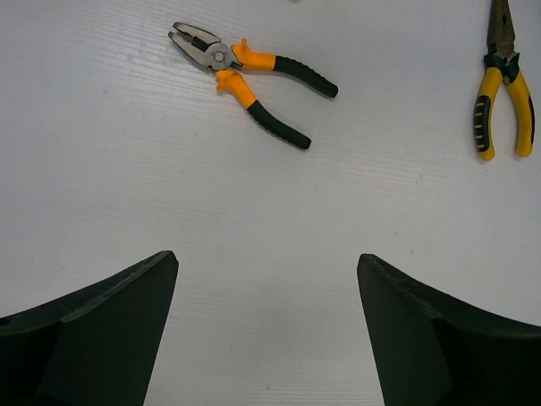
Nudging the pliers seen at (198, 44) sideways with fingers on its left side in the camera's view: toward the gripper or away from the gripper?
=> Toward the gripper
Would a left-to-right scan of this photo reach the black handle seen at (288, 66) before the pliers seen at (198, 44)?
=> No
